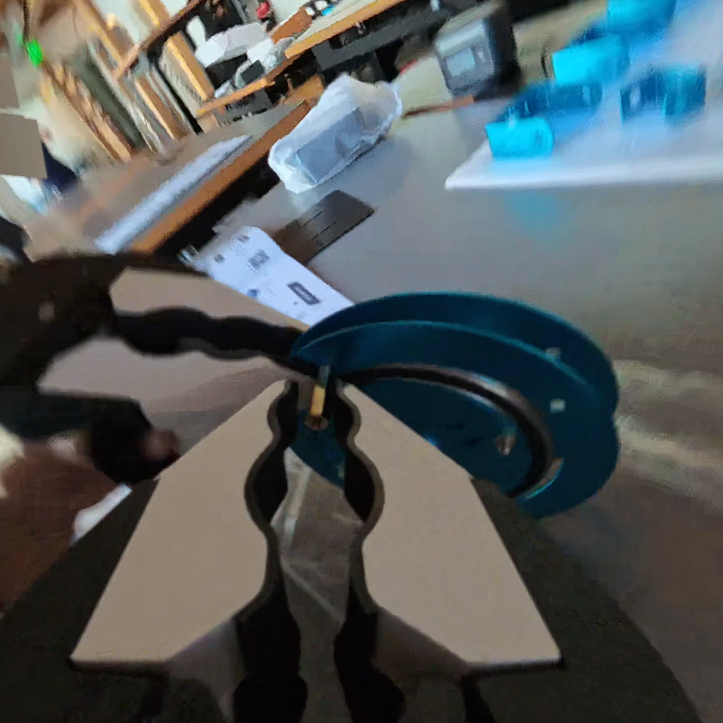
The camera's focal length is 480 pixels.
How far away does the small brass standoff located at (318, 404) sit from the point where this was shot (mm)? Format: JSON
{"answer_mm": 140}

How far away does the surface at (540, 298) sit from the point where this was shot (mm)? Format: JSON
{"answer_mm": 305}

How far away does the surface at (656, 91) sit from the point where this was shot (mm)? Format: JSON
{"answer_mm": 392}

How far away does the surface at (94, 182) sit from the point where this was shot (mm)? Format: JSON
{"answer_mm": 2829}

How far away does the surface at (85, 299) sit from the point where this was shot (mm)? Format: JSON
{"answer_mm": 187}

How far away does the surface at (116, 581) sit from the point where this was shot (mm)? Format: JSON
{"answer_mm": 67}

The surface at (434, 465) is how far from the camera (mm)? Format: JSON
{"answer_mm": 98}

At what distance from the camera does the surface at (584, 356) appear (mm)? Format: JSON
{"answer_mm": 151}

